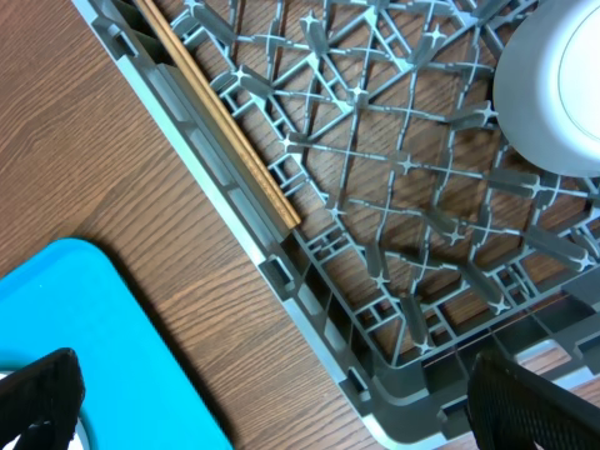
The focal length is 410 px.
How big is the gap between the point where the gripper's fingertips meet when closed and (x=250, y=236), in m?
0.169

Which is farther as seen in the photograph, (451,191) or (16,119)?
(16,119)

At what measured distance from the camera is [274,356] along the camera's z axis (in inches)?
15.28

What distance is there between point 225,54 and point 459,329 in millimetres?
306

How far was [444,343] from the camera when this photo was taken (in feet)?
1.175

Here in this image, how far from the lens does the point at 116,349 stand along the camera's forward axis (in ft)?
1.343

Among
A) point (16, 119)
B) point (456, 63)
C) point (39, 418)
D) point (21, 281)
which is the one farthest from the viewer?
point (21, 281)

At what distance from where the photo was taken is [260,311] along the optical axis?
1.250ft

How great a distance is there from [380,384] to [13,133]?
412 mm

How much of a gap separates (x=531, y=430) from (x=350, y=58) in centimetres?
30.4

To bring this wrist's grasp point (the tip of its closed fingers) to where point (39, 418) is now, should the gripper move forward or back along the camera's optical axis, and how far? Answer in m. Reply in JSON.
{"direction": "back", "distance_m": 0.018}

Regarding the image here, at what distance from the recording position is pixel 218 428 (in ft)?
1.335

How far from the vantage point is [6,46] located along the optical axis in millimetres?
365

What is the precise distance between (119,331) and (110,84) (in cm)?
24.4

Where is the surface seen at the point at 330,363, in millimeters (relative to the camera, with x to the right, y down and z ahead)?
(20, 91, 268)

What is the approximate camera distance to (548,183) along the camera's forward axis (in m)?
0.321

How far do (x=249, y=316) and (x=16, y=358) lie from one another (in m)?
0.278

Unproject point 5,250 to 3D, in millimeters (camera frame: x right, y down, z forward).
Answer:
(-312, 27, 408)

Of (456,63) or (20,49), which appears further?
(20,49)

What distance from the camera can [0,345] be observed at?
430 millimetres

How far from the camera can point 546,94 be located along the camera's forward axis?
0.231 m

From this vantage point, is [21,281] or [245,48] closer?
[245,48]

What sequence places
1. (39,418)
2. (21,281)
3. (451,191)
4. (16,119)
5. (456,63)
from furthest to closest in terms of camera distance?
(21,281), (16,119), (451,191), (456,63), (39,418)

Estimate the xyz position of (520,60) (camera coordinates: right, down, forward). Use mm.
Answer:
(132, -99, 250)

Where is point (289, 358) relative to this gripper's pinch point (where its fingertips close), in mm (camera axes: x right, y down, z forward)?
(-4, 92, 291)

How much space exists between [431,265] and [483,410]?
25.8cm

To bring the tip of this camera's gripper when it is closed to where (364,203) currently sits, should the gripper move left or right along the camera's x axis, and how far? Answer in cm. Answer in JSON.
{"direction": "right", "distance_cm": 6.0}
